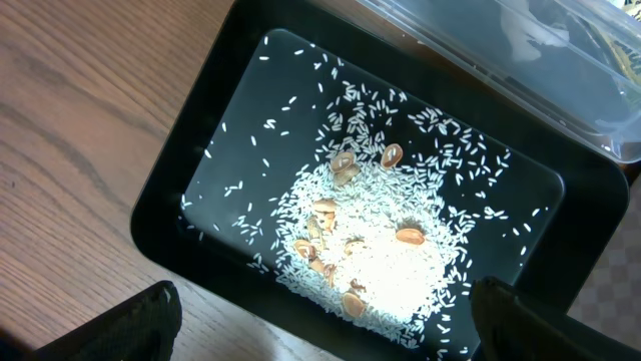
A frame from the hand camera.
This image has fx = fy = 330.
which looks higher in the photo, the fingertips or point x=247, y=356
the fingertips
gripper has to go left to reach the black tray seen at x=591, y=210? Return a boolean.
false
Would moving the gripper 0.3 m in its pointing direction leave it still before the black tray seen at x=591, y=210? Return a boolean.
false
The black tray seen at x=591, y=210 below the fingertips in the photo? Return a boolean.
false
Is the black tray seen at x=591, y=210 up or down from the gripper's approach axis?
down
